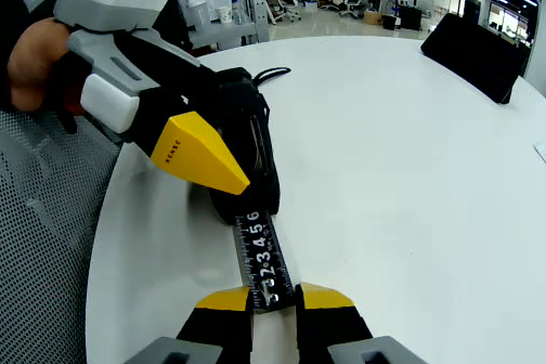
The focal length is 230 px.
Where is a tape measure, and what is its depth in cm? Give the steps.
Location: (262, 261)
Edges: (242, 267), (282, 255)
Span in the image = √((282 - 242)² + (267 - 255)²) = 42 px
True span ≈ 2.3 cm
Depth = focal length × true span / span in the image = 230 × 2.3 / 42 = 12.6 cm
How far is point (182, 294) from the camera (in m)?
0.126
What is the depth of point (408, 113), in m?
0.226
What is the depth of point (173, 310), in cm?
11.8
